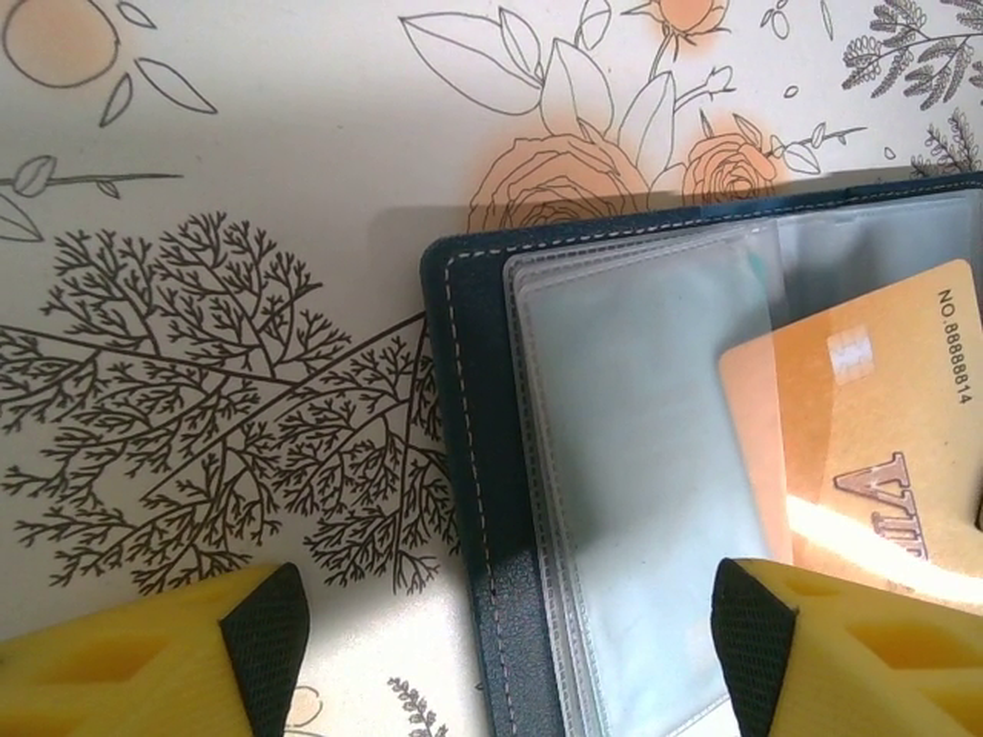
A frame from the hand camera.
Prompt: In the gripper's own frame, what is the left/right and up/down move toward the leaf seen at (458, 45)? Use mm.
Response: 8 left, 77 up

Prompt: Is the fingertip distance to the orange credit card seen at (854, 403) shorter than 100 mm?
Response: Yes

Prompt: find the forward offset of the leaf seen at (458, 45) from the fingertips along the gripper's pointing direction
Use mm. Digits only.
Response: 40

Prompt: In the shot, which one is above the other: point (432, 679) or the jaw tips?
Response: The jaw tips

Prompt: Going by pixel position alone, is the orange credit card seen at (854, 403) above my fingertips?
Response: Yes

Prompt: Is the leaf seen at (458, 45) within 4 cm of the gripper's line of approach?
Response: No

